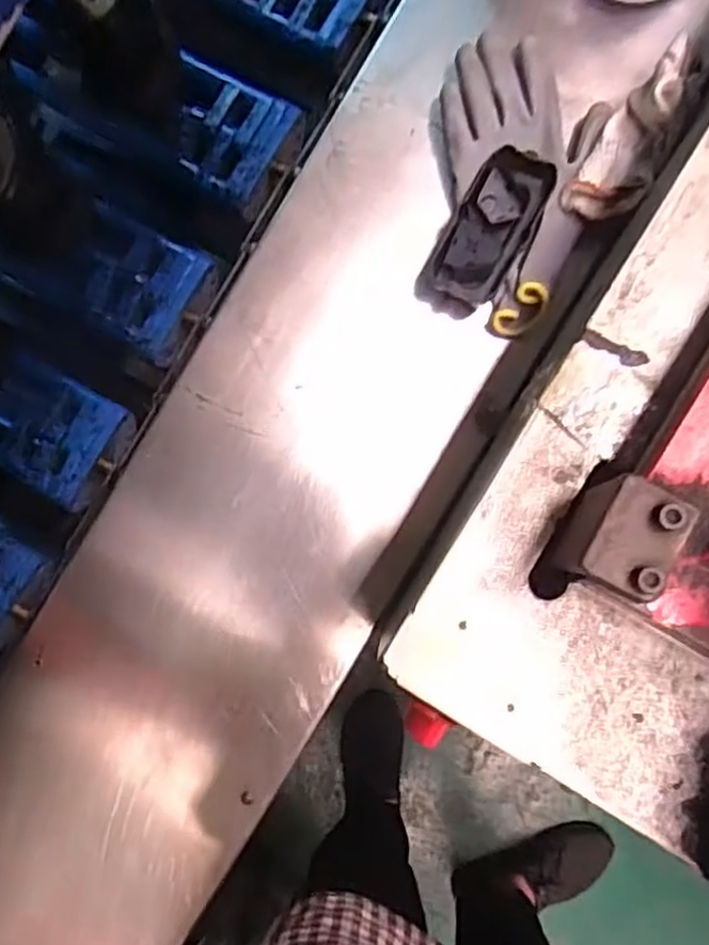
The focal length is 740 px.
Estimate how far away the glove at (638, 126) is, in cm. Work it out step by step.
Edges: (691, 38), (578, 217)
Actual span ≈ 14.5 cm
Apparent span = sqrt((691 - 578)^2 + (217 - 38)^2) = 212 px
Distance from the camera = focal length * actual span / apparent span = 740 * 14.5 / 212 = 50.6 cm
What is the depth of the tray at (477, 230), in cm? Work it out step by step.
Edges: (525, 154), (445, 304)
Actual span ≈ 12.3 cm
Apparent span = sqrt((525 - 445)^2 + (304 - 154)^2) = 170 px
Distance from the camera = focal length * actual span / apparent span = 740 * 12.3 / 170 = 53.5 cm
